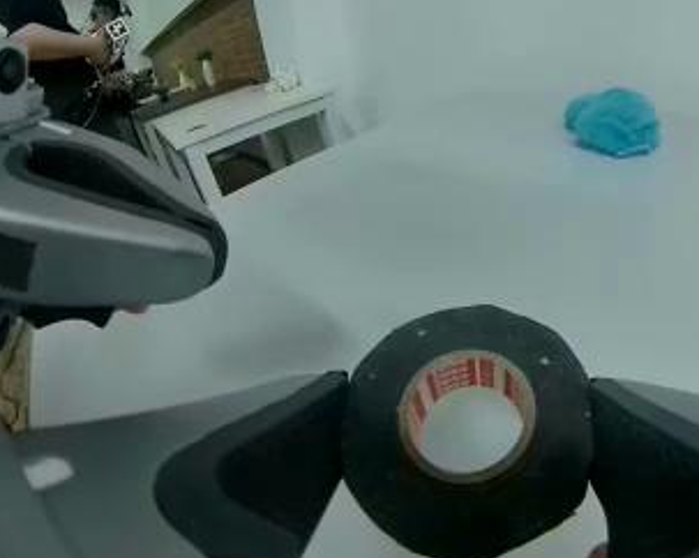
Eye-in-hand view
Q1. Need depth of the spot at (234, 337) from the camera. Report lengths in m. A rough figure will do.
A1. It's about 0.32 m away.

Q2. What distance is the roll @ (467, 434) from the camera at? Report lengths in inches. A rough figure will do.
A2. The depth is 8 in.

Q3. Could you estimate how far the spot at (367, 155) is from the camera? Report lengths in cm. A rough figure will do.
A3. It's roughly 56 cm from the lens.

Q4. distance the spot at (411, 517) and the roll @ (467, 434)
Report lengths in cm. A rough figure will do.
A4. The distance is about 12 cm.

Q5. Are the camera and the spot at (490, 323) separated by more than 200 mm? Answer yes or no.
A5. no

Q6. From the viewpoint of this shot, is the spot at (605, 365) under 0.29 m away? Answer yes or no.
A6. yes

